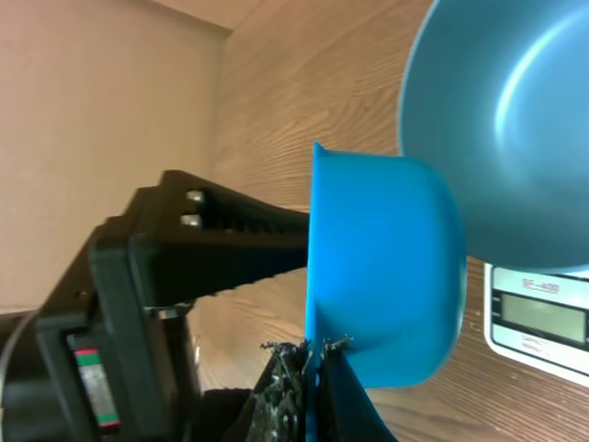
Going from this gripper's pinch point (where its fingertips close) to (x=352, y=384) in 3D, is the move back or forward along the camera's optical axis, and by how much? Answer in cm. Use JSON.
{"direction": "back", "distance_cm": 2.4}

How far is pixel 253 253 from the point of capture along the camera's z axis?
0.12m

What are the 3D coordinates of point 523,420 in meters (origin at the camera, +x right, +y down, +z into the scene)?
(0.154, 0.134, 0.256)

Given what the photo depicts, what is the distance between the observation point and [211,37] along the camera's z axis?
86.7cm

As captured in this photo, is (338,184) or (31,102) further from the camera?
(31,102)

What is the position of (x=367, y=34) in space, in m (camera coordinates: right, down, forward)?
(0.082, -0.208, 0.438)

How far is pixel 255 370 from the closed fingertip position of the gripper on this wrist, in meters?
0.56

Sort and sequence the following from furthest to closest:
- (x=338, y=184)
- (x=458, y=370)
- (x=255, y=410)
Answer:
(x=458, y=370) → (x=338, y=184) → (x=255, y=410)

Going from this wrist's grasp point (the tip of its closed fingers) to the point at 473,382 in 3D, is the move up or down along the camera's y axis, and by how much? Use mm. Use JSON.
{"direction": "down", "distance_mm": 87}

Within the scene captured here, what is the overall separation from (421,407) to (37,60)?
0.78 meters

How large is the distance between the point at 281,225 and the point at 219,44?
84.2 cm

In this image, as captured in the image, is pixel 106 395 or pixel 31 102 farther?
pixel 31 102

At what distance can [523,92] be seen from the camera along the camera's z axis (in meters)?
0.23

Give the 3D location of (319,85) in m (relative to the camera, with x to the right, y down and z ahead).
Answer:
(0.034, -0.177, 0.518)

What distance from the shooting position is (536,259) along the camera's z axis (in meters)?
0.17

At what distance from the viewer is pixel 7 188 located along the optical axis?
0.69 metres

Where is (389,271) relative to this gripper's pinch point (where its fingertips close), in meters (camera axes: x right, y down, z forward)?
(0.018, -0.021, 0.005)

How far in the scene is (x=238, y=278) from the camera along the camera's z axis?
0.389 feet

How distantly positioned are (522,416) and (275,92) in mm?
538

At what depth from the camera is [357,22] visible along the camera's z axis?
0.46m

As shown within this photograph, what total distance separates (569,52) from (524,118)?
0.132 feet

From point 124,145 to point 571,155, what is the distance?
0.75 meters

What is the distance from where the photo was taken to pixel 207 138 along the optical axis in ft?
2.88

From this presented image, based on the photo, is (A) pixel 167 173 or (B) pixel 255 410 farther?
(A) pixel 167 173

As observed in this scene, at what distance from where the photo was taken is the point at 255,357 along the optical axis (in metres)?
0.62

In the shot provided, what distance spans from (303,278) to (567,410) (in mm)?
327

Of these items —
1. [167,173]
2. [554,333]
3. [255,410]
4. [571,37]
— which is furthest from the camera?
[554,333]
